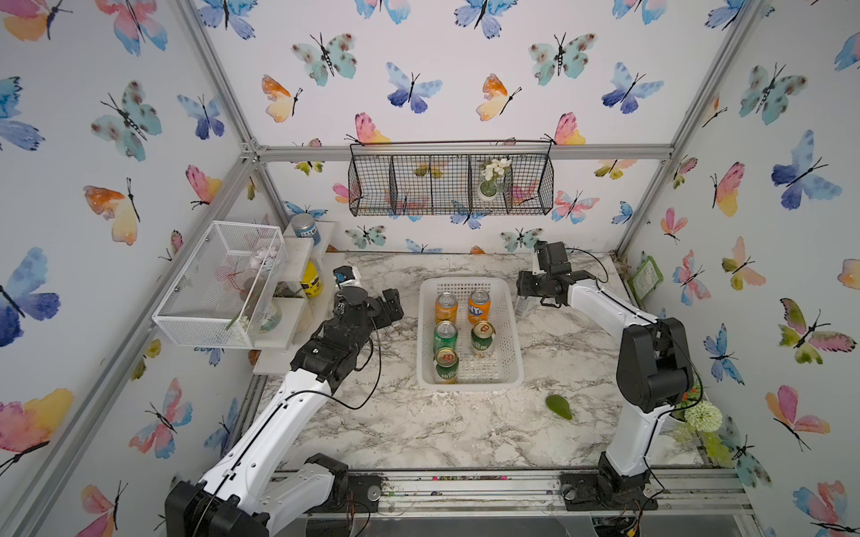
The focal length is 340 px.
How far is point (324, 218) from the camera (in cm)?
115.6
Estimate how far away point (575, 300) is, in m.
0.679
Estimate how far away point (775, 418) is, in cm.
68.0
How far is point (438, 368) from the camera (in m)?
0.832
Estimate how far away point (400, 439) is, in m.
0.830
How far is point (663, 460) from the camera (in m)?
0.801
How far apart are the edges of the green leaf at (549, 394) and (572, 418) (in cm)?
7.6
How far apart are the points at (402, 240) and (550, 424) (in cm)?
76.2
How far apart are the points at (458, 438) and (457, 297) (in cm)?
36.8
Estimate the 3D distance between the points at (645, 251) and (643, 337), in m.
0.767
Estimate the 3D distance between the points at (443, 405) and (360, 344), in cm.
38.5
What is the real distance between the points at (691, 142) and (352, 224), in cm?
103.9
